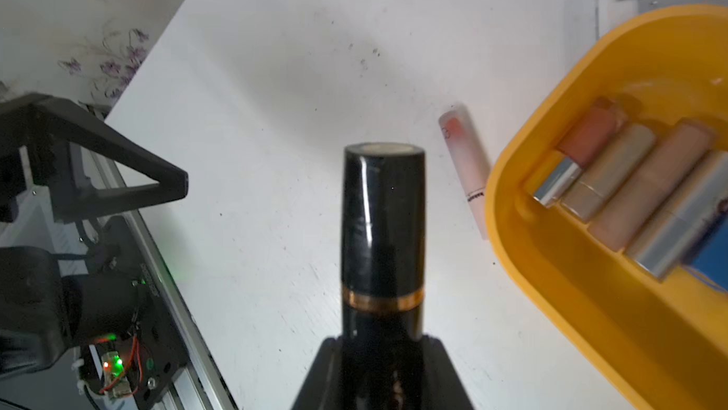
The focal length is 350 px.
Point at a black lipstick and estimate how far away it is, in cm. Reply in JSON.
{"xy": [382, 236], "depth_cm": 7.6}
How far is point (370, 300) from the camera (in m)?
0.076
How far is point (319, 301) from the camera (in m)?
0.296
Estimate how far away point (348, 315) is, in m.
0.080
